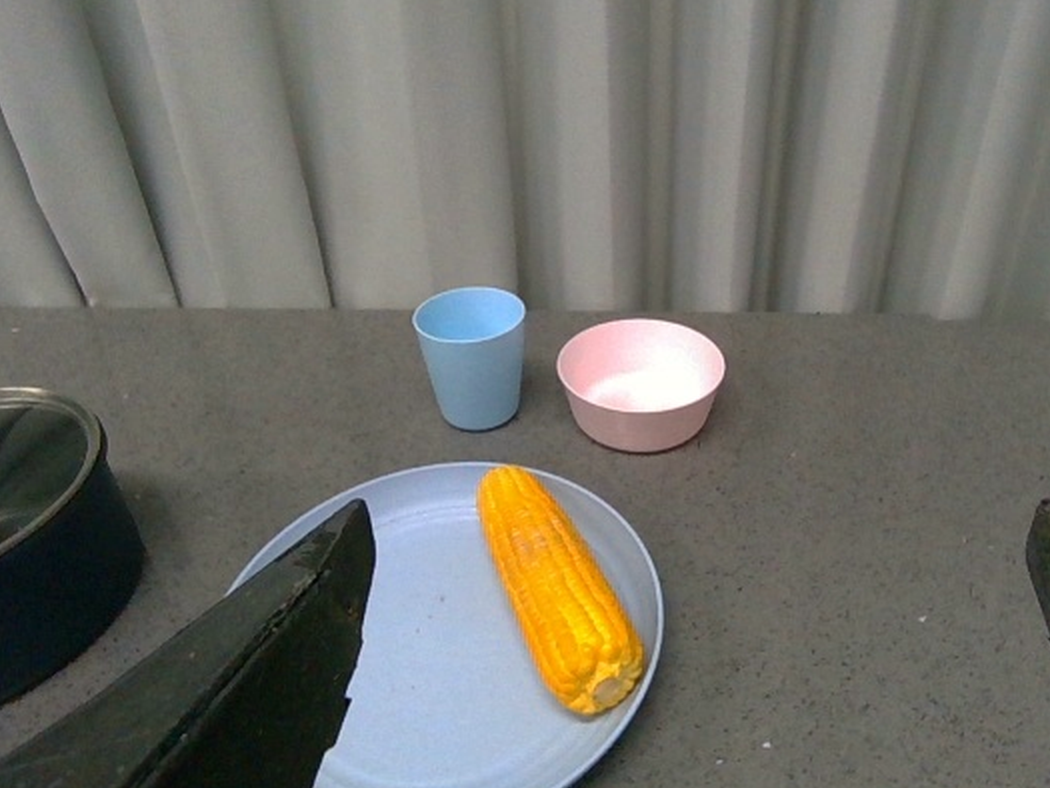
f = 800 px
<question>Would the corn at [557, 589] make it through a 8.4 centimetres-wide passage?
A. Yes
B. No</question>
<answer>A</answer>
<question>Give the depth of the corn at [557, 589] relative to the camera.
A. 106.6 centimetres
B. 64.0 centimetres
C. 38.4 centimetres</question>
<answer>C</answer>
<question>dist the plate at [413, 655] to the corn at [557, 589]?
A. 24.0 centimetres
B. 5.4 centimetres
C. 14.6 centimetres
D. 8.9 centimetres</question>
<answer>D</answer>
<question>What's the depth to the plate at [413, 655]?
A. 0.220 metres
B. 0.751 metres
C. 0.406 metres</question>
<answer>C</answer>
